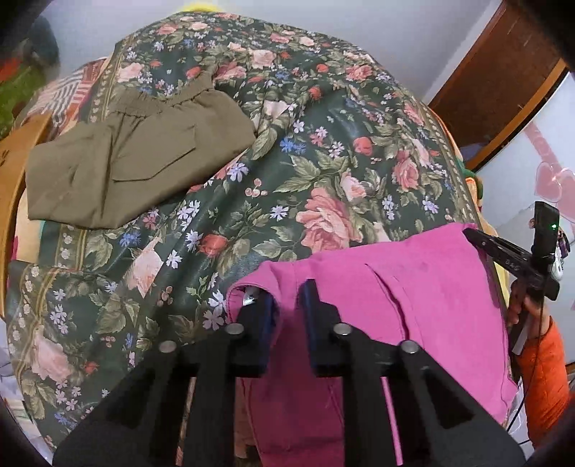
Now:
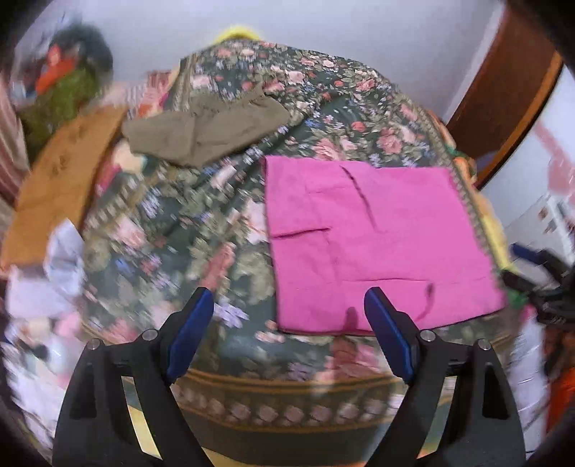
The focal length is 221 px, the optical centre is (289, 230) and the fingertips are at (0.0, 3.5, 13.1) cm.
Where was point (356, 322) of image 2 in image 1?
out of view
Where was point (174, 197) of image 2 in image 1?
[85, 295]
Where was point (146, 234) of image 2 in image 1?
[70, 359]
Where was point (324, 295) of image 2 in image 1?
out of view
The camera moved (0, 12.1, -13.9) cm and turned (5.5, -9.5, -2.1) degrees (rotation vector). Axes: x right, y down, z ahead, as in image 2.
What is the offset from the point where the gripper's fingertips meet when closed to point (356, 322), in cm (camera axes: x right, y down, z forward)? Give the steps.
Same point in image 1: out of view, so can't triangulate
Estimated depth ≈ 14.5 cm
Right of the camera ≈ 4.9 cm
Down from the camera ≈ 6.6 cm
From the fingertips = (right, down, depth) - fingertips = (4.9, 6.6, 14.5) - (0.0, 3.5, 13.1) = (4.9, 3.1, 1.4) cm
Between the fingers? no
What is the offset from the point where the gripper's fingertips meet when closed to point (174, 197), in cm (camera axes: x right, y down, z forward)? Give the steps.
Same point in image 1: (85, 295)
Lens distortion: too large to triangulate
Estimated depth ≈ 29.9 cm
Right of the camera ≈ -17.4 cm
Down from the camera ≈ -5.1 cm
From the fingertips = (right, down, depth) - fingertips = (-17.4, -5.1, 29.9) - (0.0, 3.5, 13.1) = (-17.4, -8.6, 16.8) cm
Between the fingers? no
